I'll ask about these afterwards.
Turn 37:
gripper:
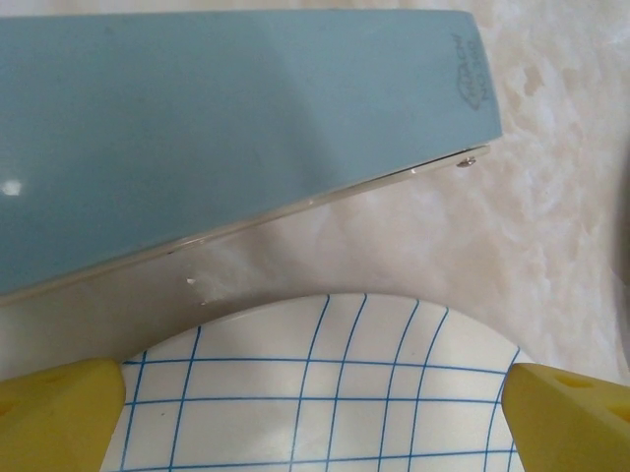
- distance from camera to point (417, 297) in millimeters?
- About 142 mm
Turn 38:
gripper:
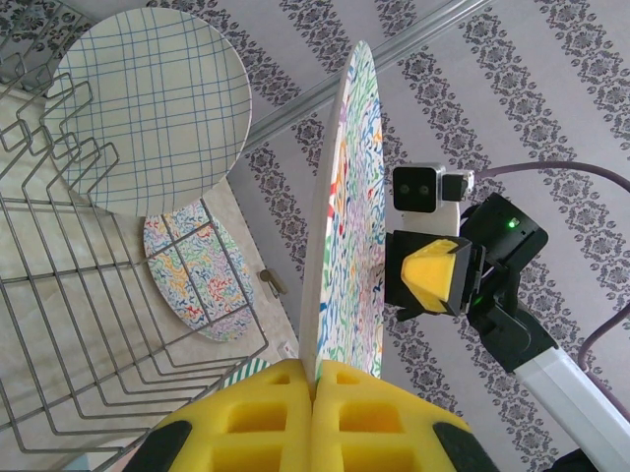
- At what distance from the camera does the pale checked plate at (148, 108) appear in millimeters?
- About 461 mm
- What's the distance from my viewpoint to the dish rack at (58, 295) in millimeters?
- About 390 mm
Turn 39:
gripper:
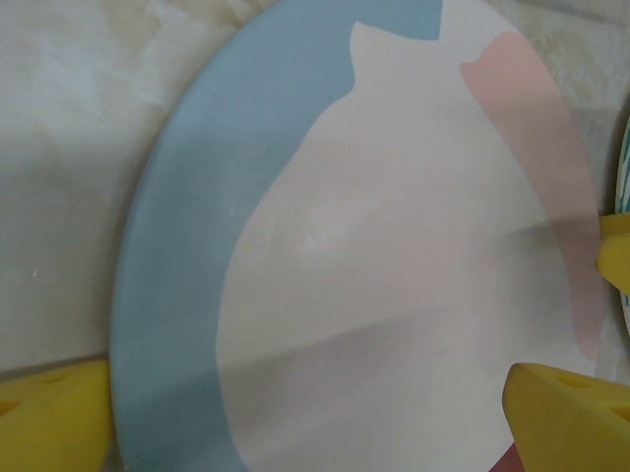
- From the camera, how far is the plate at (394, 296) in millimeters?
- About 141 mm
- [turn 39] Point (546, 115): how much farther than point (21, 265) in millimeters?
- About 109 mm
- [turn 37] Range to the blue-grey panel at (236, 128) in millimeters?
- About 61 mm
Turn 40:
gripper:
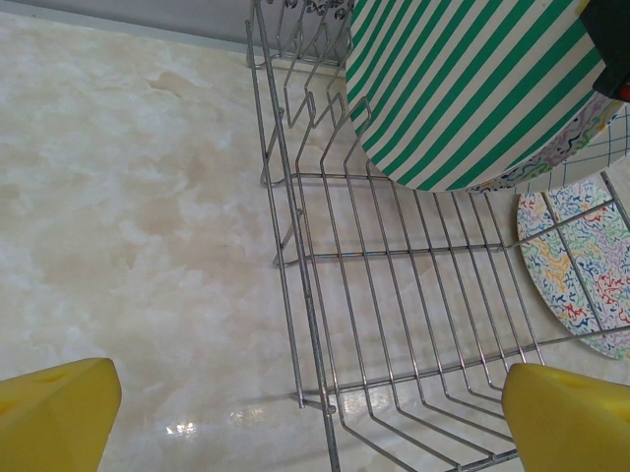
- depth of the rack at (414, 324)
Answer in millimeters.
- About 372 mm
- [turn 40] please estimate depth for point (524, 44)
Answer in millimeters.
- About 231 mm
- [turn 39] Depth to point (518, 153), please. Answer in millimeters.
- About 185 mm
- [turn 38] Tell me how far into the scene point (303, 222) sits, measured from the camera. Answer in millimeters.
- About 893 mm
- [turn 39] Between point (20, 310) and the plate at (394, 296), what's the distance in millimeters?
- About 111 mm
